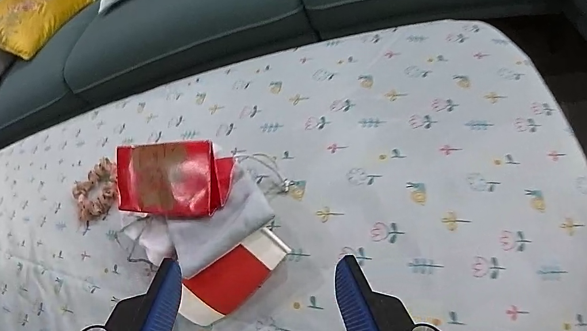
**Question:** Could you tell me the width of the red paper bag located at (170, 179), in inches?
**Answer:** 2.1 inches.

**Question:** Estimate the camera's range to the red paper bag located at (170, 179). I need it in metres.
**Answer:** 0.257 metres.

